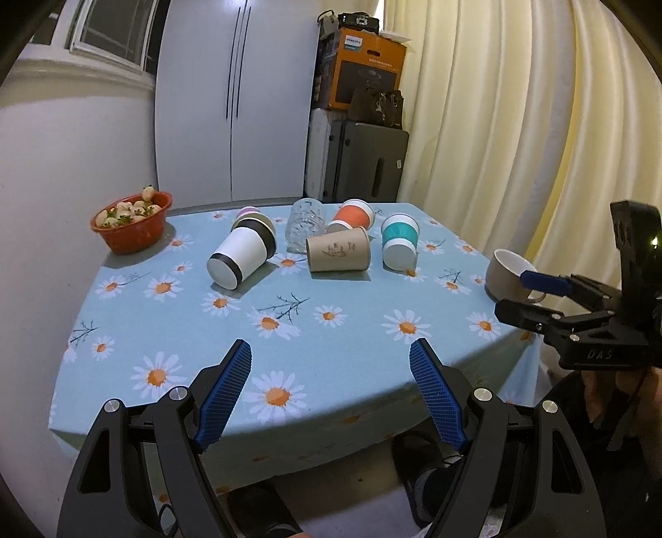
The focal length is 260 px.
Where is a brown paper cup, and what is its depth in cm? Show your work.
Pixel: (339, 251)
Edge pixels: (307, 250), (370, 248)
Span in the image = √((370 - 307)² + (250 - 248)²) = 63 px
Actual span ≈ 9.1 cm
Distance from the camera = focal length × actual span / span in the image = 260 × 9.1 / 63 = 37.6 cm
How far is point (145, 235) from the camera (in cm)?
37.0
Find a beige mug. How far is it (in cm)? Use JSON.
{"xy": [502, 266], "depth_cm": 35.4}
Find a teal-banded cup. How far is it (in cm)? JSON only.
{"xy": [398, 228], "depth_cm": 42.1}
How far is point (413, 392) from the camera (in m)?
0.271
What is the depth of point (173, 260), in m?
0.377
